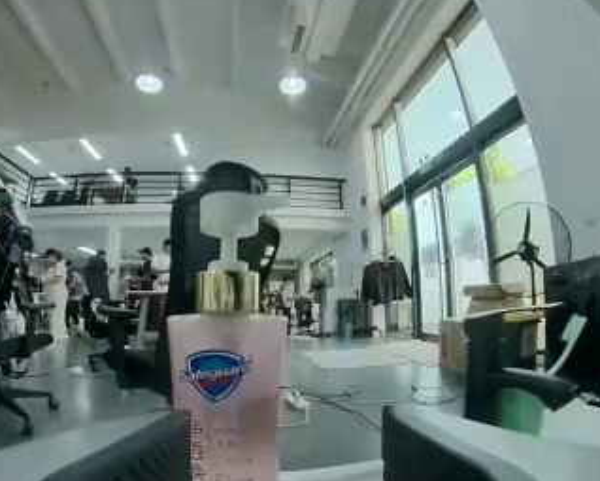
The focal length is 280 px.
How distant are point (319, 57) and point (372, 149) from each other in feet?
7.49

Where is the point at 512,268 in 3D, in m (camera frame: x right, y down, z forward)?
(2.491, 0.277, 2.943)

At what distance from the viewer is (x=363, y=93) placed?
18.360 ft

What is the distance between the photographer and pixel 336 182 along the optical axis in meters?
7.05

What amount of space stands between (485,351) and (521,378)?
1.74 inches

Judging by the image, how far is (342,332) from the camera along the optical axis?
6071 mm

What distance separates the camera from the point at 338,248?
707.2cm

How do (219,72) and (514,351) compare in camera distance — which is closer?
(514,351)

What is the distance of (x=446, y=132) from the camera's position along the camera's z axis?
4.17 m

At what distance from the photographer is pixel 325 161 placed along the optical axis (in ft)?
23.58

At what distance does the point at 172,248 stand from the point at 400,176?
5452 millimetres

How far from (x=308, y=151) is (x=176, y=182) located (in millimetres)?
3305

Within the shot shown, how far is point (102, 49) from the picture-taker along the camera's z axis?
4793mm

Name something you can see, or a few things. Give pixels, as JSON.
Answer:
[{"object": "bottle", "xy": [227, 429]}]

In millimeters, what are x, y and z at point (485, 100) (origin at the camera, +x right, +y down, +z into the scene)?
(2440, -1894, 3315)

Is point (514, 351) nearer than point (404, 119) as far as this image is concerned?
Yes

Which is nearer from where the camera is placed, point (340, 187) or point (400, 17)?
point (400, 17)

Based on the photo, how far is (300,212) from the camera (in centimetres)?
666.8
